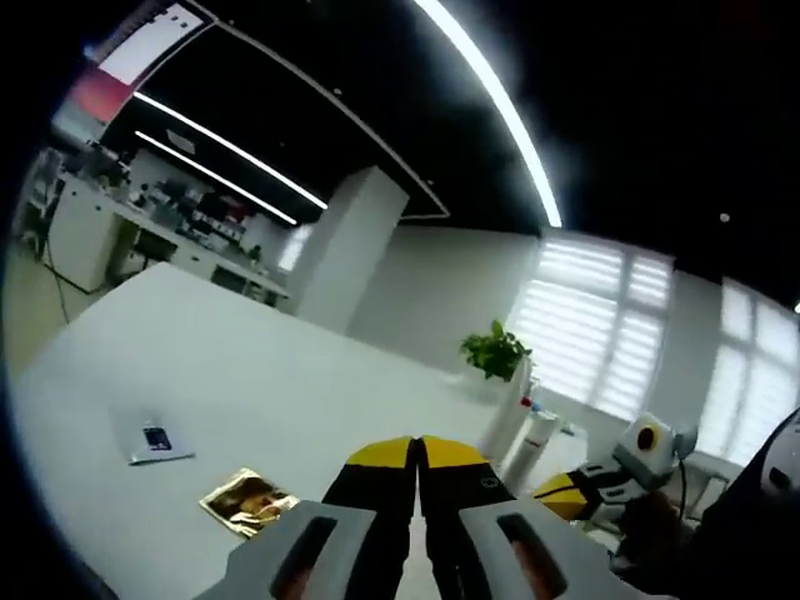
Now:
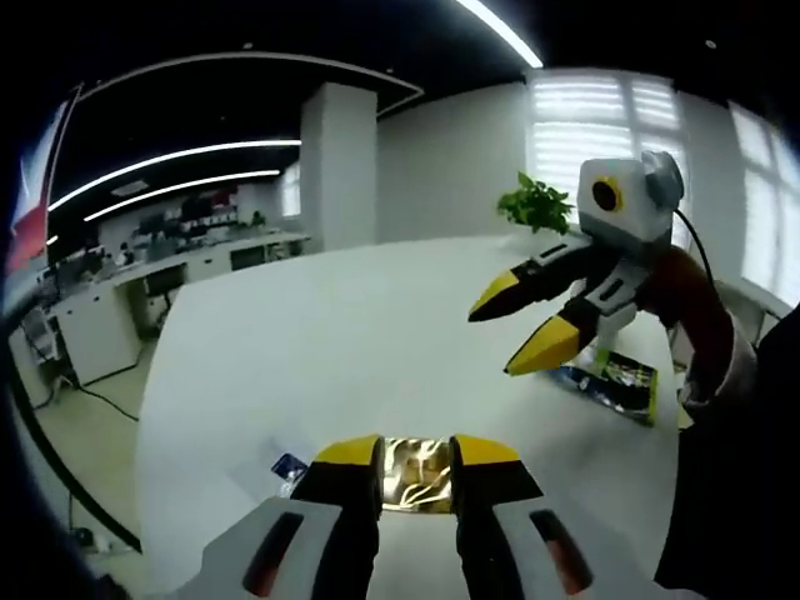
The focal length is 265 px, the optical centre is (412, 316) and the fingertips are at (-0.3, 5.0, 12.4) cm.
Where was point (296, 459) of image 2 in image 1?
[166, 437]
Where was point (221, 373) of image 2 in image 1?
[153, 345]
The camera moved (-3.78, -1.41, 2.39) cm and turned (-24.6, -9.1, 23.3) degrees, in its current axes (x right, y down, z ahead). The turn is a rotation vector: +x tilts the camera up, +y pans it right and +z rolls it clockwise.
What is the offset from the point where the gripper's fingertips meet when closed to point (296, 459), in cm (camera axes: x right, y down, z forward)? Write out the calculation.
In image 1: (166, 437)
Lens distortion: too large to triangulate
Depth by eye ~ 16.1 cm
Right of the camera ~ -8.5 cm
Down from the camera ~ 10.5 cm
From the fingertips = (right, down, depth) - fingertips = (-8.5, 10.5, 16.1) - (-0.3, 5.0, 12.4) = (-8.2, 5.5, 3.7) cm
Is that point where the fingertips would close? no
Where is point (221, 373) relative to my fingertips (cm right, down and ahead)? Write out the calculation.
In image 1: (153, 345)
Lens distortion: too large to triangulate
Depth by eye ~ 25.2 cm
Right of the camera ~ -22.8 cm
Down from the camera ~ 6.8 cm
From the fingertips = (right, down, depth) - fingertips = (-22.8, 6.8, 25.2) - (-0.3, 5.0, 12.4) = (-22.5, 1.8, 12.8) cm
Is that point where the fingertips would close? no
